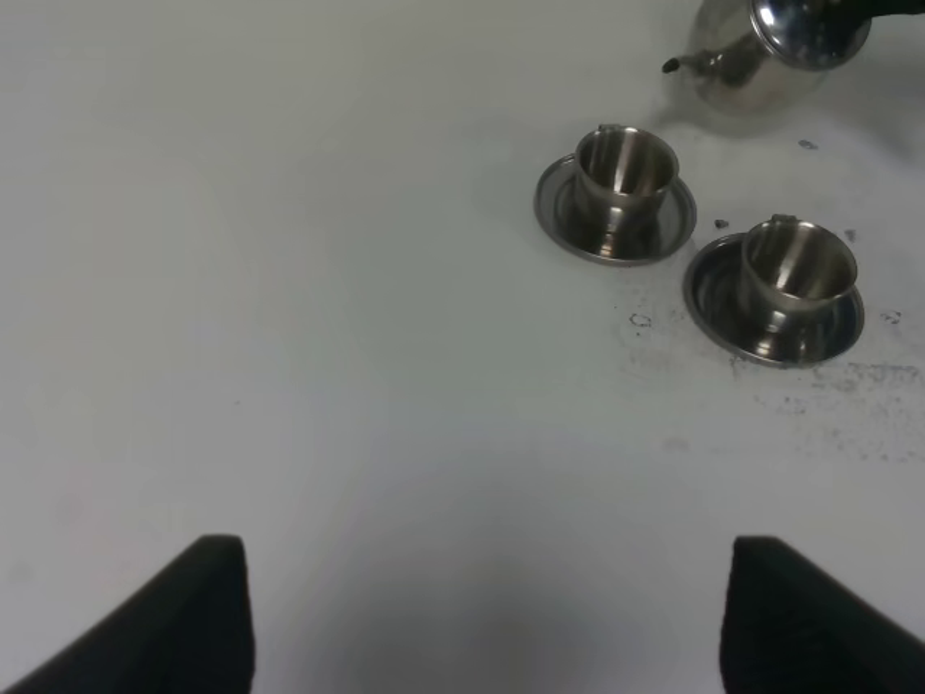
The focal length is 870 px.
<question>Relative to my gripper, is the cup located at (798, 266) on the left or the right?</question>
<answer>right</answer>
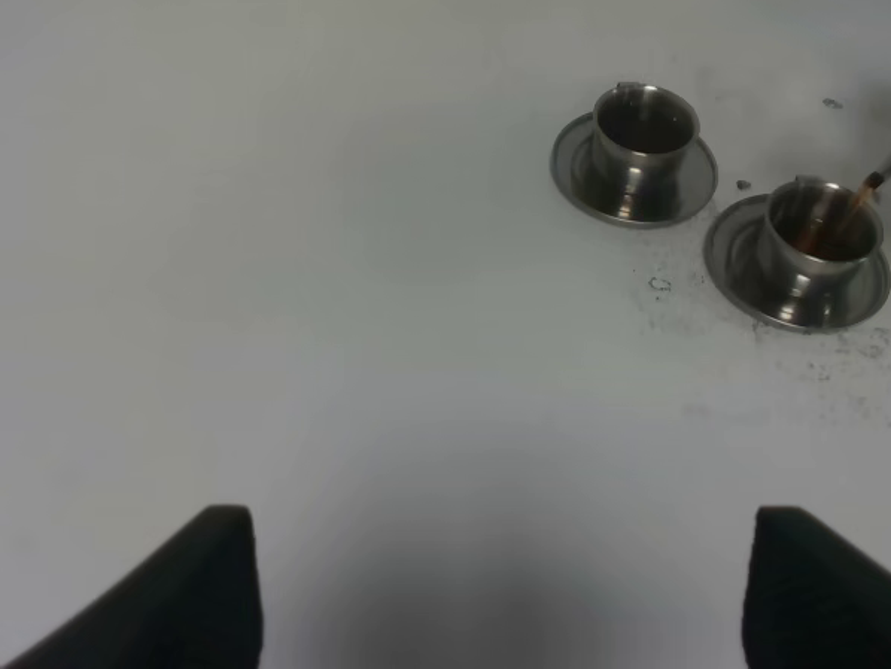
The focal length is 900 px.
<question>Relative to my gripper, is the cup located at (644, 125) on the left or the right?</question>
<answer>right</answer>
